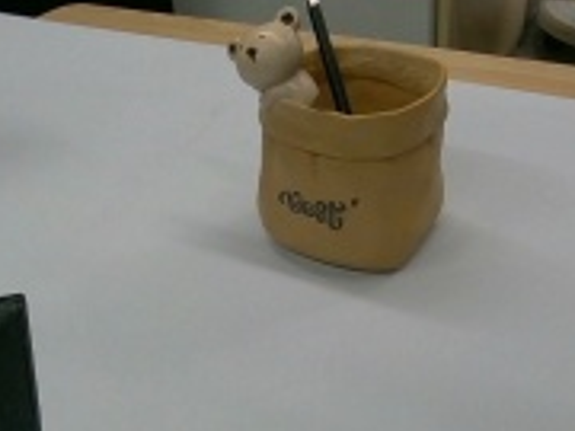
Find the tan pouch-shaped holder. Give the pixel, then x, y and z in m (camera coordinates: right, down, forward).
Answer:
(352, 161), at (0.025, -0.021, 0.274)

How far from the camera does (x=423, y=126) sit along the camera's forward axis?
272 mm

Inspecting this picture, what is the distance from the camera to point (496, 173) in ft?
1.191

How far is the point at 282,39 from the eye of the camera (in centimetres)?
27.4

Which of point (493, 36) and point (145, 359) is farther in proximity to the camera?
point (493, 36)

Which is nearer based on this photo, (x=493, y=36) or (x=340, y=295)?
(x=340, y=295)

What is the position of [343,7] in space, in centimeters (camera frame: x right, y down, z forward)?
(12.9, -47.6, 165.2)

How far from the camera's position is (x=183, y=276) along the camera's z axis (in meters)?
0.318

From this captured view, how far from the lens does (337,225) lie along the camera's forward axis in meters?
0.291

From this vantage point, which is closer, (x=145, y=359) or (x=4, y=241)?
(x=145, y=359)

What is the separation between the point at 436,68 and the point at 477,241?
80 millimetres

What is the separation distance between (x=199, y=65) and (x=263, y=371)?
0.322 m

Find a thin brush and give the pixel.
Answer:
[314,17]

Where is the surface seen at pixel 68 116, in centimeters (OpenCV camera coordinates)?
(-14.8, -6.6, 47.8)

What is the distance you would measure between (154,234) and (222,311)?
0.072 m

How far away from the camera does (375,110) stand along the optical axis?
0.326 metres

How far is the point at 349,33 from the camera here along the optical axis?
167.3 centimetres

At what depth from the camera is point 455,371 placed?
0.831 ft

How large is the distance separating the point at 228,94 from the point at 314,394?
0.278m
